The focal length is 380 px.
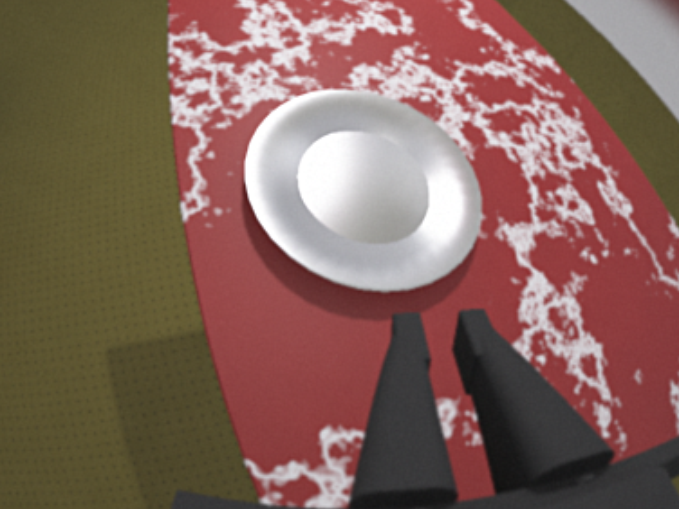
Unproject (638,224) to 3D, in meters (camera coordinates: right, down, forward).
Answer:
(0.414, -0.023, 0.419)

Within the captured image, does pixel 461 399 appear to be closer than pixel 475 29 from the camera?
Yes

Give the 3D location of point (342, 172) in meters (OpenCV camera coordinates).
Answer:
(0.002, -0.075, 0.343)

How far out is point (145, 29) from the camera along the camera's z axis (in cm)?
166.9

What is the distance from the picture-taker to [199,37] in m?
0.394

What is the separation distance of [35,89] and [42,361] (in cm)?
132.5

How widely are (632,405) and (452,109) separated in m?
0.403

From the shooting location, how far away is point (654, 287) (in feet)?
1.232

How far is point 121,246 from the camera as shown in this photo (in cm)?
118.8

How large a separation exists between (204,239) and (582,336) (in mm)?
360

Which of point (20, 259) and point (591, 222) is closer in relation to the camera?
point (591, 222)

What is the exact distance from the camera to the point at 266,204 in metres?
0.298

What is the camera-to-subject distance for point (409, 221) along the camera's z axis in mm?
336

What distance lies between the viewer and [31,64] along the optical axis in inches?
55.35

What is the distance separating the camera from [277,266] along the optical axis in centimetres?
29.6

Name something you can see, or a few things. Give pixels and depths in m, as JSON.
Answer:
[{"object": "plate", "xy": [363, 190], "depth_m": 0.340}]

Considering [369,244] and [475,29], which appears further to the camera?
[475,29]

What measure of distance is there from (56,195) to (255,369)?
141.6 centimetres
